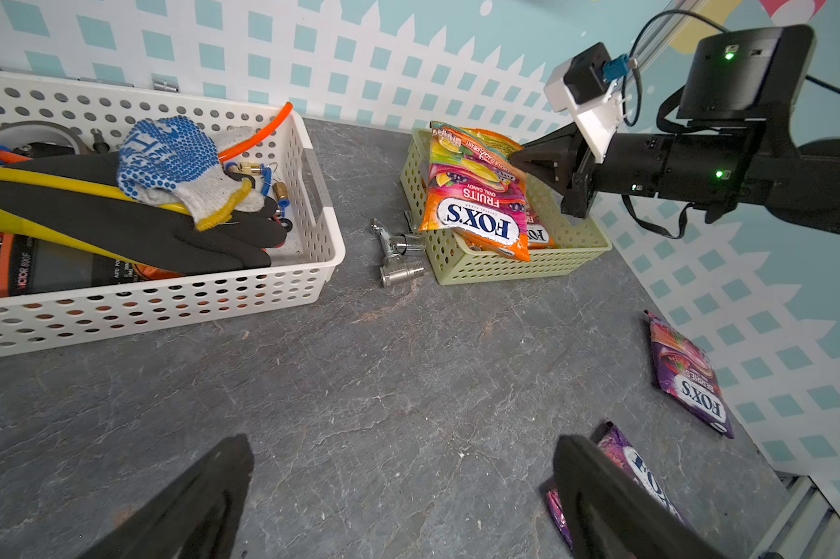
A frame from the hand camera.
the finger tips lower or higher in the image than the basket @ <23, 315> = lower
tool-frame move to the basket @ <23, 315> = left: 23.9 cm, then down: 2.5 cm, then forward: 10.9 cm
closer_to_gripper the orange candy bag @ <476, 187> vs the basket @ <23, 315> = basket
